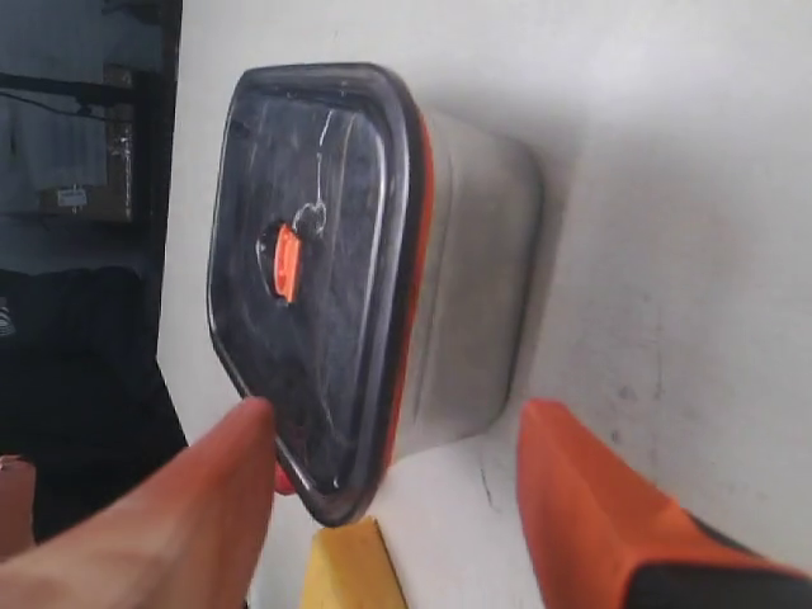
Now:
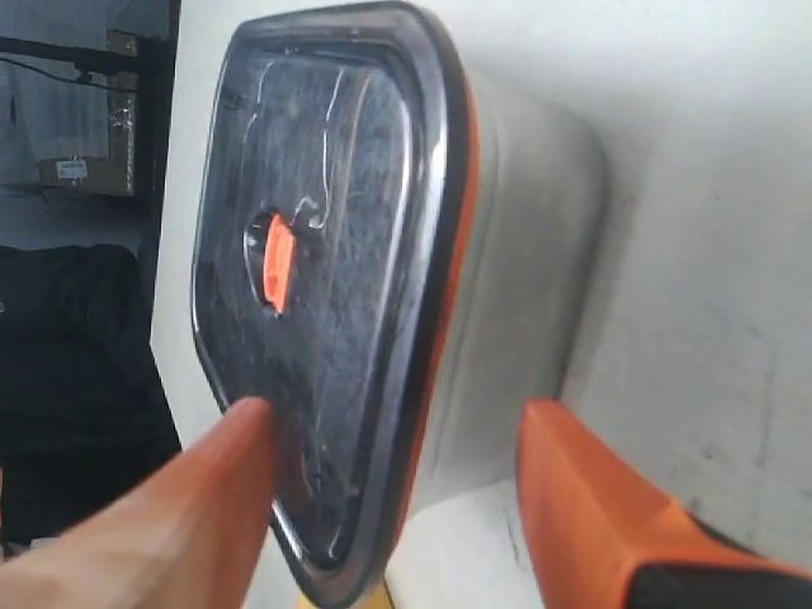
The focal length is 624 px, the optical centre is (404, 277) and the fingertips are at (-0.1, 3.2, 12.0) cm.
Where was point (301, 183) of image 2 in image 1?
[303, 198]
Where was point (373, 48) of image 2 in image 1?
[355, 97]
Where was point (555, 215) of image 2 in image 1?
[501, 218]
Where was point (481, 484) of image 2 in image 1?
[457, 437]
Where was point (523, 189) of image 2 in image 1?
[474, 199]
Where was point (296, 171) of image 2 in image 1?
[299, 190]
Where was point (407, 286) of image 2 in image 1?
[386, 268]
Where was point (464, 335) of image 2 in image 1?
[435, 309]
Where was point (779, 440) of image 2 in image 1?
[668, 378]
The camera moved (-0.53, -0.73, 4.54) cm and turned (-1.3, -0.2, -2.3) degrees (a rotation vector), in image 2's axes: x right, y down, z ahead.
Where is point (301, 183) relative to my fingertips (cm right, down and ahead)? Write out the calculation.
Match in image 1: (303, 198)
Lens distortion: small
With the camera's turn undone = (303, 198) rotated by (1.3, 0.2, 2.3) degrees = (308, 180)
Shift in x = 308 - 301 = 7 px, too small to triangulate
Depth ~ 18.0 cm
Right of the camera = (x - centre x) * depth / focal length = (301 - 404) * 18.0 / 624 = -3.0 cm
Down from the camera = (y - centre y) * depth / focal length = (183 - 277) * 18.0 / 624 = -2.7 cm
From the fingertips = (right, down, depth) - fingertips = (-3.0, -2.7, 18.0) - (-0.1, 3.2, 12.0) = (-2.9, -5.9, 6.0) cm
Is that point where the fingertips would close? no
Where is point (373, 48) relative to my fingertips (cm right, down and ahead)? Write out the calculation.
Match in image 1: (355, 97)
Lens distortion: small
With the camera's turn undone = (355, 97) rotated by (1.3, 0.2, 2.3) degrees = (364, 80)
Shift in y = 80 - 48 = 32 px
Pixels from centre = 80 - 277 = -197 px
Depth = (focal length * move down - pixels from centre * move ahead) / shift = (624 * (-0.73) - (-197) * 4.54) / 32 = (-455.52 - (-894.38)) / 32 = 438.86 / 32 = 13.7 cm
Right of the camera = (x - centre x) * depth / focal length = (373 - 404) * 13.7 / 624 = -0.7 cm
Down from the camera = (y - centre y) * depth / focal length = (48 - 277) * 13.7 / 624 = -5.0 cm
From the fingertips = (right, down, depth) - fingertips = (-0.7, -5.0, 13.7) - (-0.1, 3.2, 12.0) = (-0.6, -8.2, 1.7) cm
Is that point where the fingertips would close? no
